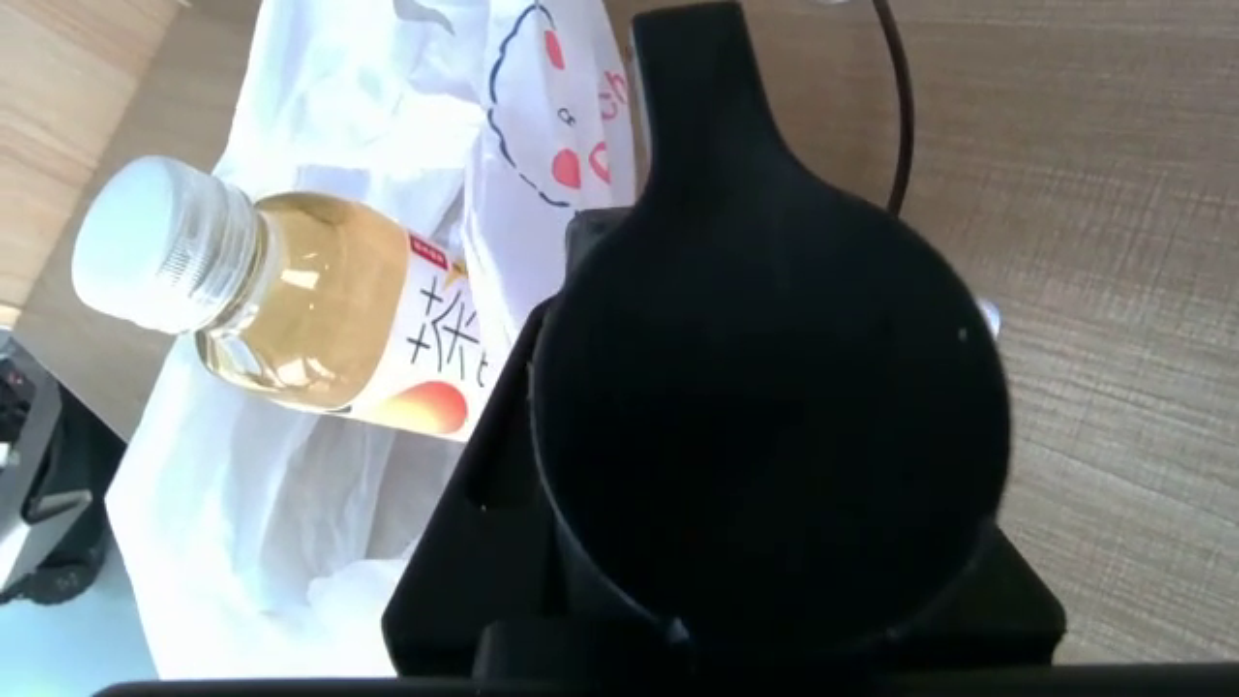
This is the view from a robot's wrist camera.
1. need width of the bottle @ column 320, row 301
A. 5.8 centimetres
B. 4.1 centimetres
A
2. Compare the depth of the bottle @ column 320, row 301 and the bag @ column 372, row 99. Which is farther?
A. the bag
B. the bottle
A
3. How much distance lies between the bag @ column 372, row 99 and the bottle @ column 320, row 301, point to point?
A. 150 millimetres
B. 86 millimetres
A
